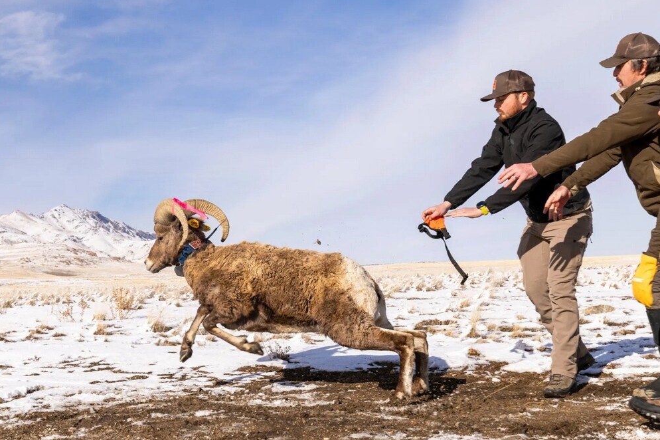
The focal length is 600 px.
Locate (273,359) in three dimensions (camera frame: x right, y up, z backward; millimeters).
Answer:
(-841, -2094, -8931)

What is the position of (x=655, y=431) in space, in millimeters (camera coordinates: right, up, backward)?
(2518, -1633, -4614)

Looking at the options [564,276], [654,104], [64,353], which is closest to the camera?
[654,104]

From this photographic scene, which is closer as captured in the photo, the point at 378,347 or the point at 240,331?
the point at 378,347

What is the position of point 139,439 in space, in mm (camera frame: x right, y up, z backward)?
(-1599, -1833, -4994)

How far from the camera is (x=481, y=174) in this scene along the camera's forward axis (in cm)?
721

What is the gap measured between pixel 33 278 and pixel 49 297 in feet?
112

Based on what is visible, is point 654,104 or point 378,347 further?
point 378,347

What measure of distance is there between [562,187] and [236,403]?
13.0 ft

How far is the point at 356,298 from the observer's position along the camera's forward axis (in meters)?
6.81

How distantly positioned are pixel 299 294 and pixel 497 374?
8.84 ft

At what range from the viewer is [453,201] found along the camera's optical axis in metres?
7.03

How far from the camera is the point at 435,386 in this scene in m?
6.95

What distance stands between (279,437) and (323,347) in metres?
5.02

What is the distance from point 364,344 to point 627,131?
3.45m

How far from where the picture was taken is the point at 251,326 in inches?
294

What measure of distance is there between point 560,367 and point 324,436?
2.89 metres

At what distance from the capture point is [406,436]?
486 centimetres

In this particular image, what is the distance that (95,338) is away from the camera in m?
11.0

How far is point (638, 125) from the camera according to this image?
4.70 metres

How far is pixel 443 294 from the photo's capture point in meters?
19.8

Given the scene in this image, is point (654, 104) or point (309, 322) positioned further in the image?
point (309, 322)

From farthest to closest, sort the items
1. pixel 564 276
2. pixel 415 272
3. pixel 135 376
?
pixel 415 272, pixel 135 376, pixel 564 276
